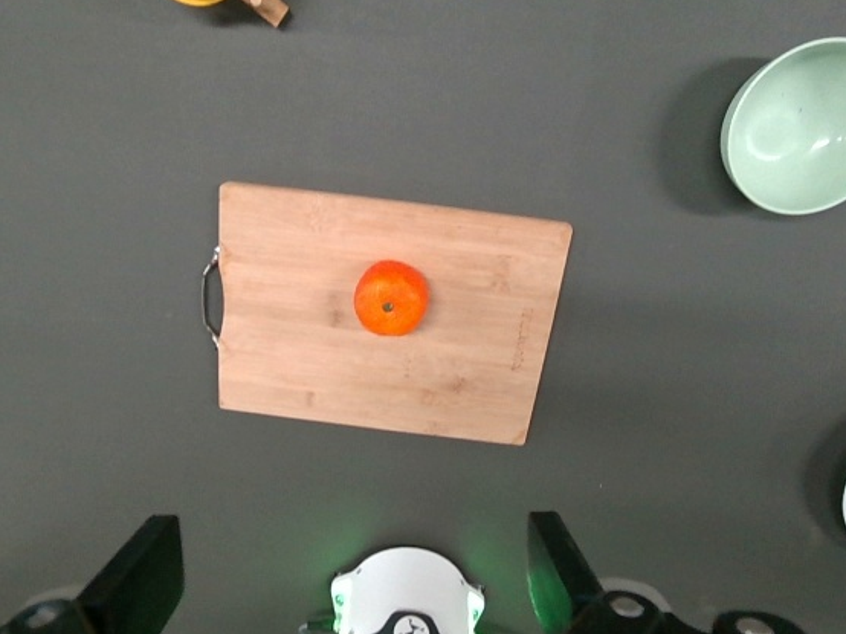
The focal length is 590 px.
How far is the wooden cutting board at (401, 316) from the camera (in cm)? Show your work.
True size ≈ 32.5 cm
Edges: (223, 294), (548, 335)
Size in pixels = √((548 − 223)² + (335 − 294)²) = 328 px
Distance = focal length × true size ÷ size in pixels = 590 × 32.5 ÷ 328 = 58.5 cm
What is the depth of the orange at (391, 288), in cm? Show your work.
True size ≈ 6.9 cm
Edges: (391, 260), (391, 335)
Size in pixels = 335 − 260 = 75 px
Distance = focal length × true size ÷ size in pixels = 590 × 6.9 ÷ 75 = 54.3 cm
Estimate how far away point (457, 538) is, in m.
0.694
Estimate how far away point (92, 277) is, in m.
0.597
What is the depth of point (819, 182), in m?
0.507
